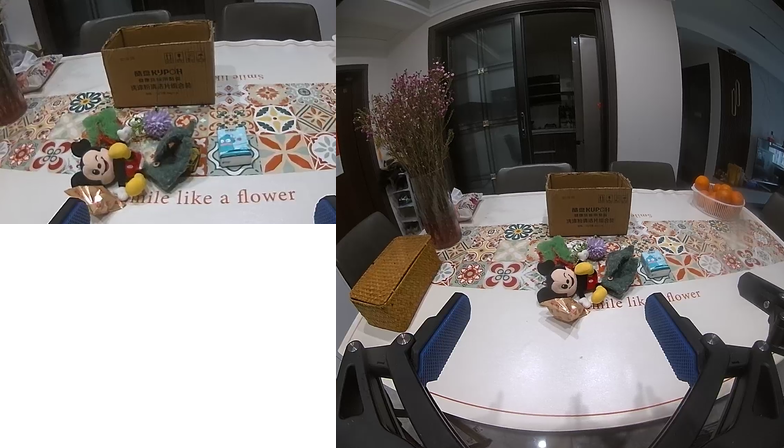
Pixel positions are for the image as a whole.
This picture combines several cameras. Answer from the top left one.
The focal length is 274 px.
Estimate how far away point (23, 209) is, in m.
0.398
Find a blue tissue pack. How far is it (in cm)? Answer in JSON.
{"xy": [232, 150], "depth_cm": 44.8}
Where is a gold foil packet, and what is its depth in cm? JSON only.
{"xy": [94, 200], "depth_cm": 37.6}
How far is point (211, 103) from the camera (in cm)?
60.6
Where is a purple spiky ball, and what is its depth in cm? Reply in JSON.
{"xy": [155, 123], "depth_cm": 50.2}
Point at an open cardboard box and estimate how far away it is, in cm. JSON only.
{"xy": [162, 71], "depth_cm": 56.1}
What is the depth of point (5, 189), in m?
0.436
